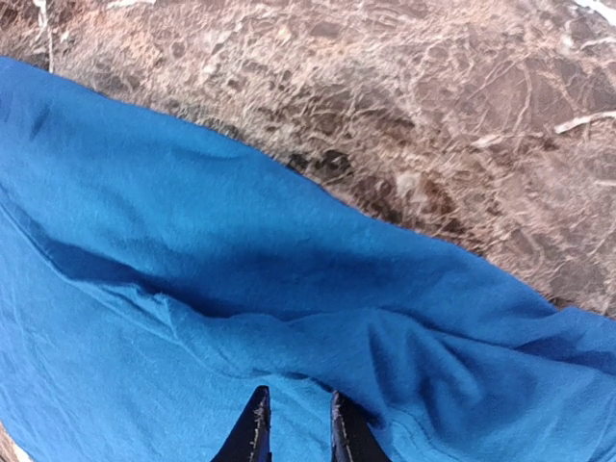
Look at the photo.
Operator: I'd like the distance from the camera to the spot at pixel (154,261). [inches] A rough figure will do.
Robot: I'd estimate 5 in.
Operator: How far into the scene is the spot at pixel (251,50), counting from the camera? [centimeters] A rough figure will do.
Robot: I'd estimate 13 cm.
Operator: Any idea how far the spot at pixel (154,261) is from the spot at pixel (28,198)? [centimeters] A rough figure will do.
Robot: It comes to 11 cm.
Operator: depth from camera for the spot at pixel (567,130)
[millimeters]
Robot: Maybe 100 mm.
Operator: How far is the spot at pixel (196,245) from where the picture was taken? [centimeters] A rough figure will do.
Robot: 13 cm from the camera.
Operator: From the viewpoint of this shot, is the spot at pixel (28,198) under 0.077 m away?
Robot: nope
